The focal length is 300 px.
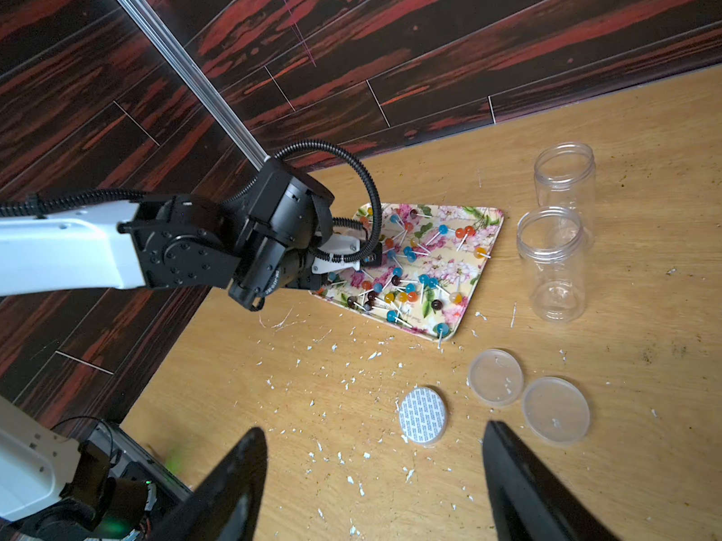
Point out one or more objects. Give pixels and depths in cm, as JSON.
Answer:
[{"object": "table", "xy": [681, 375], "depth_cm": 25.1}, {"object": "white-lined lid", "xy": [423, 414], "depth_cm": 33.2}]

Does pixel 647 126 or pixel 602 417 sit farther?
pixel 647 126

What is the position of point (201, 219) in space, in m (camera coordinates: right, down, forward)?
(-0.132, -0.040, 0.257)

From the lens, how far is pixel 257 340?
564 mm

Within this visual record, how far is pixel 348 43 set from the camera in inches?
23.52

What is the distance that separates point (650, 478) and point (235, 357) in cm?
57.0

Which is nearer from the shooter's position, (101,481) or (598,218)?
(598,218)

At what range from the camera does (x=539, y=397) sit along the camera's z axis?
29.0 cm

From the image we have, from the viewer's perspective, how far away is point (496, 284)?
0.388m

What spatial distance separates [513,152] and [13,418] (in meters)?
0.721

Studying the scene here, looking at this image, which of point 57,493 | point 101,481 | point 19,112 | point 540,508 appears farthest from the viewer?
point 19,112

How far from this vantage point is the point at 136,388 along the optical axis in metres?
0.724

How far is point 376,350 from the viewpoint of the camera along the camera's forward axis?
42.3 cm

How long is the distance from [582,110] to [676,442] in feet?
1.516

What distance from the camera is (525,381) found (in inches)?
12.19

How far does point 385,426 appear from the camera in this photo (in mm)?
356

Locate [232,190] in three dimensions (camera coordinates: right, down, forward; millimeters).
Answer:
(-382, -225, 916)

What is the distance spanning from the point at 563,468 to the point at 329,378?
284mm
